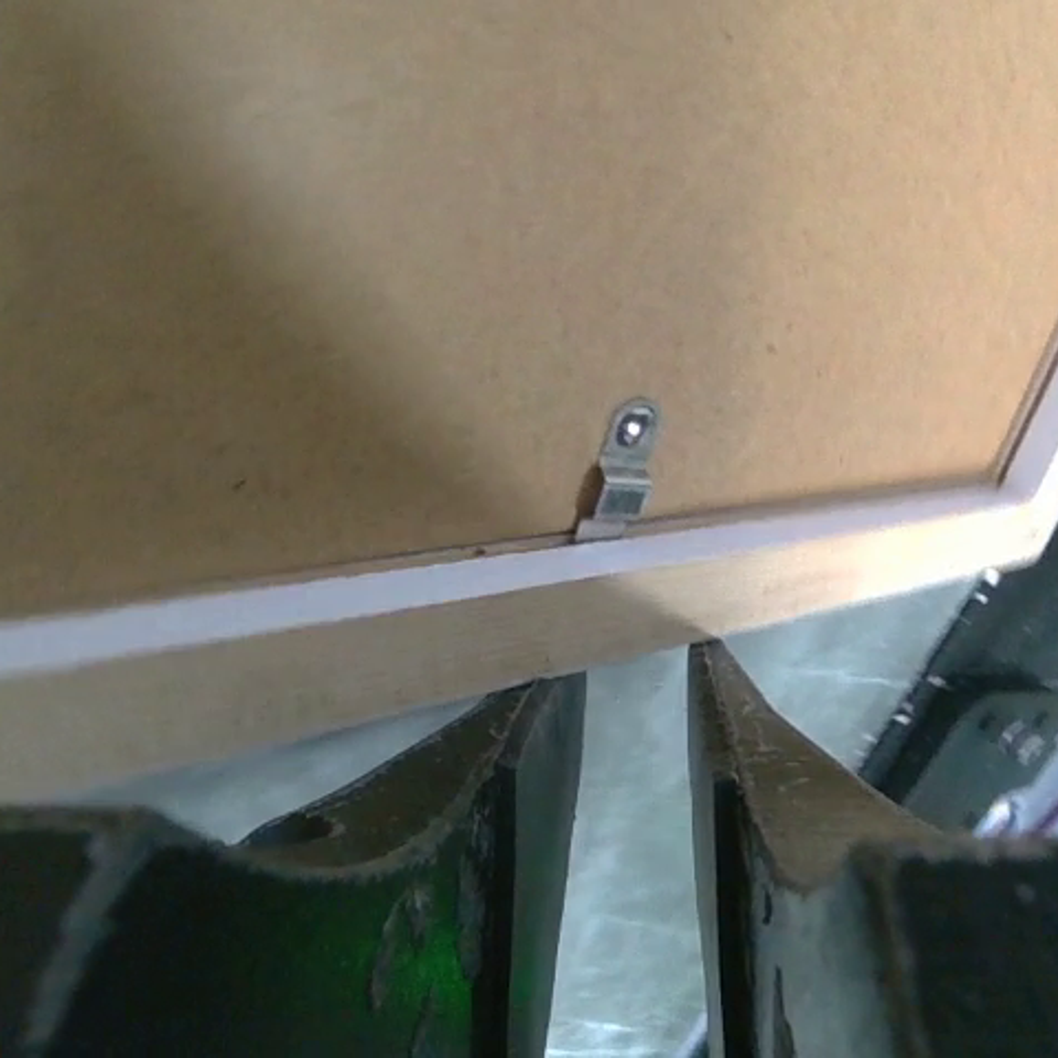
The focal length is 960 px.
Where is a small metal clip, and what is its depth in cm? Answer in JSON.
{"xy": [629, 439], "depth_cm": 12.8}
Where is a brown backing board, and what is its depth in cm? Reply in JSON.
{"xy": [228, 276], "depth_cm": 8.9}
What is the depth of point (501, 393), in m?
0.113
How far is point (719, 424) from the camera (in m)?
0.138
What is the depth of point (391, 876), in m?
0.056
